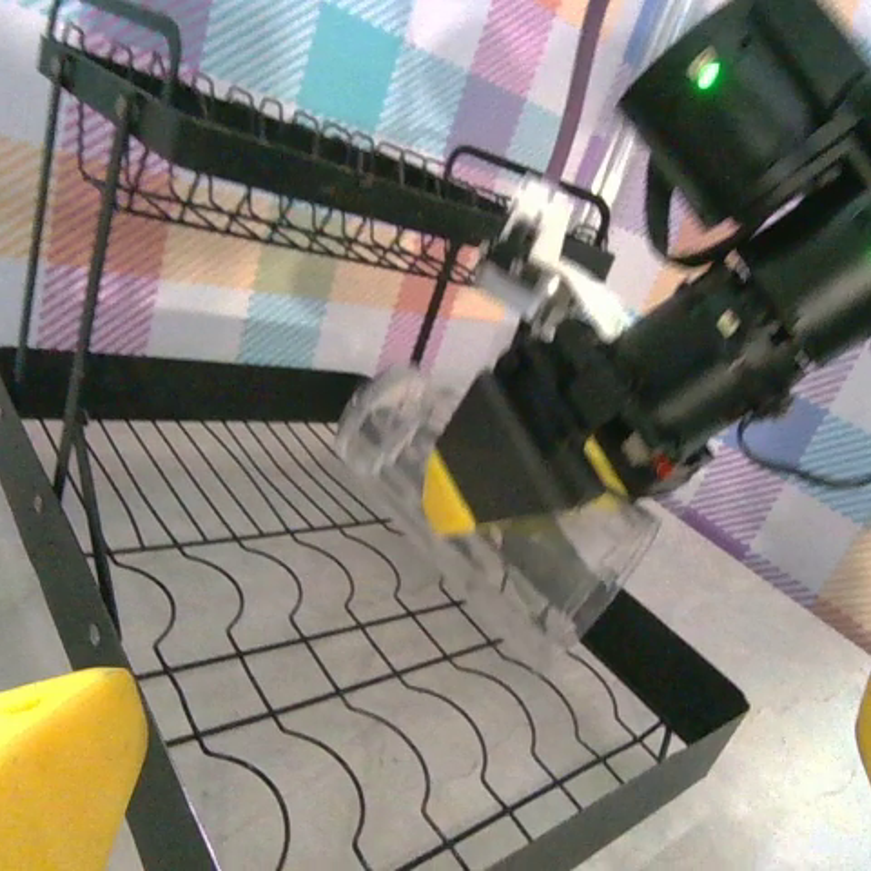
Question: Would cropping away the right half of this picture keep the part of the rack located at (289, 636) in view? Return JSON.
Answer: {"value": "yes"}

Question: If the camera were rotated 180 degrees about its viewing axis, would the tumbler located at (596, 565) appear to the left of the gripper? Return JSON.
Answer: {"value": "yes"}

